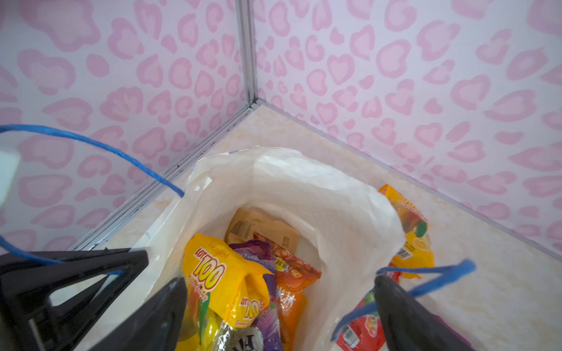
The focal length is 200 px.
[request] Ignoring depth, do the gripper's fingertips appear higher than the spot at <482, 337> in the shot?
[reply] Yes.
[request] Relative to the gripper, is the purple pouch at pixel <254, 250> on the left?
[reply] Yes
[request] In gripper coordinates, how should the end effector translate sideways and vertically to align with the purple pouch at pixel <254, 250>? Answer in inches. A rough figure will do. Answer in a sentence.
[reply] The alignment correction needed for the purple pouch at pixel <254, 250> in the gripper's own frame is 1 in left and 6 in down.
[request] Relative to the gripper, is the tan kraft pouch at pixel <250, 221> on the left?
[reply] Yes
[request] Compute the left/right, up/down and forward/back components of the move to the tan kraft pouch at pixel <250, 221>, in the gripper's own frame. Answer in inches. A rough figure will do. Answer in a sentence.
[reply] The TCP reaches the tan kraft pouch at pixel <250, 221> after a tool-frame translation of 2 in left, 7 in down and 10 in forward.
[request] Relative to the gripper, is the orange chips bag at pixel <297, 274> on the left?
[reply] No
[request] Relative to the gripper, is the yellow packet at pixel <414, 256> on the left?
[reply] No
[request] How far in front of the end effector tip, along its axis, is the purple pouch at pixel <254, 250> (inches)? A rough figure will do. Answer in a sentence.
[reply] The forward distance from the fingertips along the gripper's pointing direction to the purple pouch at pixel <254, 250> is 7 in.
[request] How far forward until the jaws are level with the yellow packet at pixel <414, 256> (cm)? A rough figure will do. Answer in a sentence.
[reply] Along where the gripper points, the separation between its tips and the yellow packet at pixel <414, 256> is 21 cm.
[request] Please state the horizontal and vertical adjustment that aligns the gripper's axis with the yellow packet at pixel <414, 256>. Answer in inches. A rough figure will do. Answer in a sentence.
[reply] To line the gripper up with the yellow packet at pixel <414, 256> in its own frame, it should move 10 in right and 8 in down.
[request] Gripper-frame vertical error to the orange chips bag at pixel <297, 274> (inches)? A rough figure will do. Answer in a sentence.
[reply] In the gripper's own frame, the vertical correction needed to align with the orange chips bag at pixel <297, 274> is 7 in down.
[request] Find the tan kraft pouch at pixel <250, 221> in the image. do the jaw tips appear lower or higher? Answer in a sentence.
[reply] In the image, the jaw tips appear lower than the tan kraft pouch at pixel <250, 221>.
